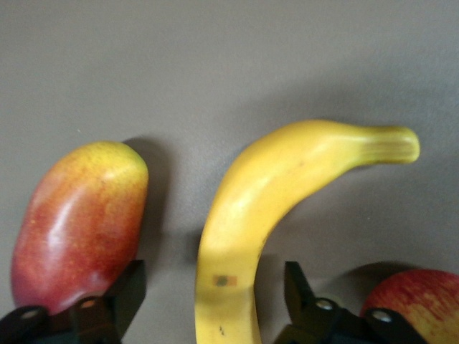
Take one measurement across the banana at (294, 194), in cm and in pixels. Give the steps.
True size ~ 12.1 cm
Opposite edges: (195, 312), (354, 125)
Size in the image = sqrt((354 - 195)**2 + (312 - 125)**2) = 245 px
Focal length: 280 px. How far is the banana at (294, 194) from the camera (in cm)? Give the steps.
Distance from the camera = focal length * true size / size in the image = 280 * 12.1 / 245 = 13.8 cm
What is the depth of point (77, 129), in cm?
18.9
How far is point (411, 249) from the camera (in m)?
0.148
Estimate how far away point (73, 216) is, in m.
0.136
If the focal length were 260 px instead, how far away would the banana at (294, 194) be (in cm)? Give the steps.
Distance from the camera = focal length * true size / size in the image = 260 * 12.1 / 245 = 12.8 cm
